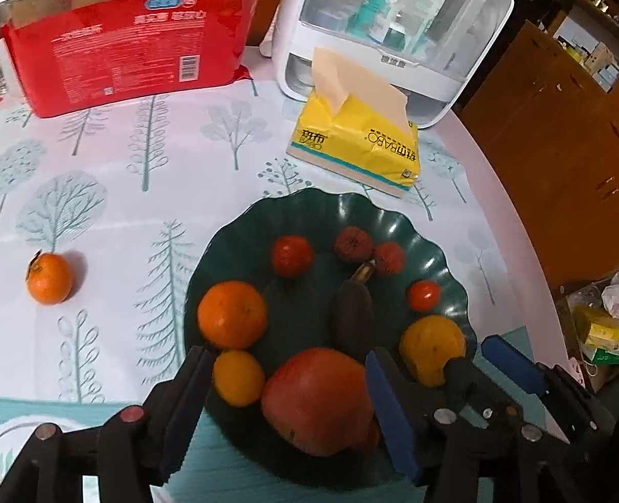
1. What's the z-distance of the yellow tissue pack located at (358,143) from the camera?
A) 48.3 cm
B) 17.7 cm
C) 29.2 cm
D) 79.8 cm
C)
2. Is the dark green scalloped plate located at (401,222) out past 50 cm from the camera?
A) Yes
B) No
B)
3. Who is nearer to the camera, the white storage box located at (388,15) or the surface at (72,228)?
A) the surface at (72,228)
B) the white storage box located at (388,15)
A)
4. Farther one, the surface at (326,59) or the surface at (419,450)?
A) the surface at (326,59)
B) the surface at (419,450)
A)
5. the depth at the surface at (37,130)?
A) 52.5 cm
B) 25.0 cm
B)
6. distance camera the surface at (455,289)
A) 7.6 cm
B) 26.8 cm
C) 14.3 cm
B)
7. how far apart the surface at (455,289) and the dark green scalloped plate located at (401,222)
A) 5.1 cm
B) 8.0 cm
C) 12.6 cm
B)
